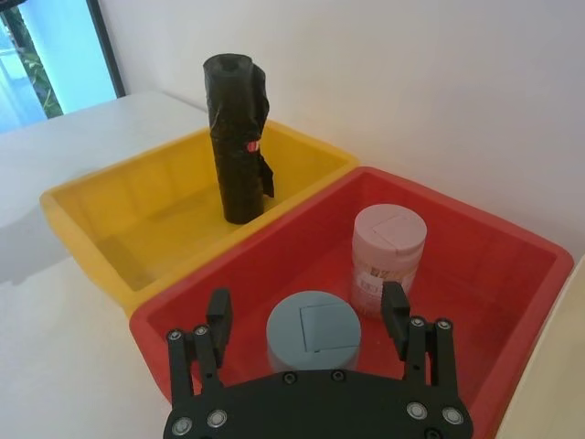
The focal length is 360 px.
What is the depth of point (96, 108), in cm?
61.7
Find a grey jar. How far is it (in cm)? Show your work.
Pixel: (313, 327)
Opposite edges: (266, 331), (360, 329)
Apparent span = √((360 − 266)² + (331 − 329)²) = 94 px
Real span ≈ 4.8 cm
Distance from the camera = focal length × real span ÷ apparent span = 360 × 4.8 ÷ 94 = 18.4 cm
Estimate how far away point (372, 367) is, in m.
0.251
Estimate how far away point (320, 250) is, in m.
0.322
